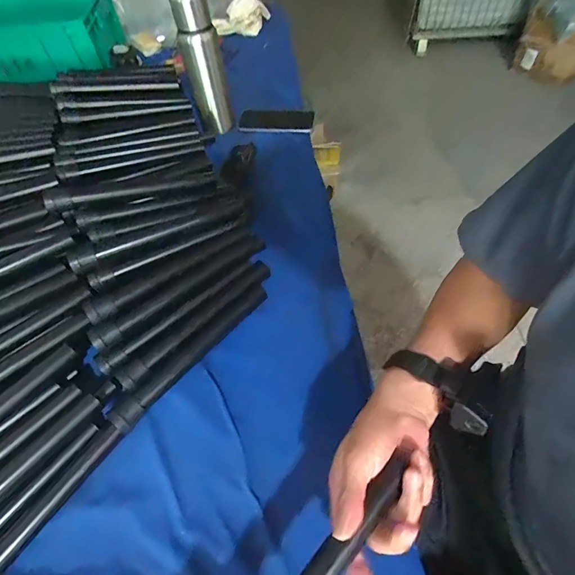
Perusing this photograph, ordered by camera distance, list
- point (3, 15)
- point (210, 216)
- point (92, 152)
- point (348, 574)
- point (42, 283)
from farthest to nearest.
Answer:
point (3, 15) > point (92, 152) > point (210, 216) > point (42, 283) > point (348, 574)

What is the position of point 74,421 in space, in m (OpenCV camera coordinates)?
(-0.243, 0.153, 0.421)

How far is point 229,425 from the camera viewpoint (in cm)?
43.4

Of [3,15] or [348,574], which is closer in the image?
[348,574]

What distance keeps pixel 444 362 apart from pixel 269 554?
0.837 feet

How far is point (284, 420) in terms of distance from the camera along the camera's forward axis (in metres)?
0.433

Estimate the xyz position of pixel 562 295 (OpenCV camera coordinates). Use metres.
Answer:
(0.190, 0.006, 0.255)

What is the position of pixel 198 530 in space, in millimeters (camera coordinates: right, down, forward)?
(-91, 249, 378)

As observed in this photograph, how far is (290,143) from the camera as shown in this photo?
30.38 inches

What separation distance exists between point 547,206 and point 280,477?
35.4 cm

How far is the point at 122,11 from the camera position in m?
1.080

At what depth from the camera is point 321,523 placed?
1.212 feet

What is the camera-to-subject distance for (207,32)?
0.655m

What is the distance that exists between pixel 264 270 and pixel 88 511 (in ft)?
1.181

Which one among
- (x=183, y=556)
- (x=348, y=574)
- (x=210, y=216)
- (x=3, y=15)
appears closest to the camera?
(x=348, y=574)

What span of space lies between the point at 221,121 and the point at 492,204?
24.02 inches

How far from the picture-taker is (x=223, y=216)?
58.2cm

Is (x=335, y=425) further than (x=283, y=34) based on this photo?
No

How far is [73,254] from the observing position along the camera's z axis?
50.1 centimetres

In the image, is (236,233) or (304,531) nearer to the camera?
(304,531)

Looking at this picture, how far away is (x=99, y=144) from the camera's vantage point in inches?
26.62

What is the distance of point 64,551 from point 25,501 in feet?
0.230

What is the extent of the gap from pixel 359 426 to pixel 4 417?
402mm
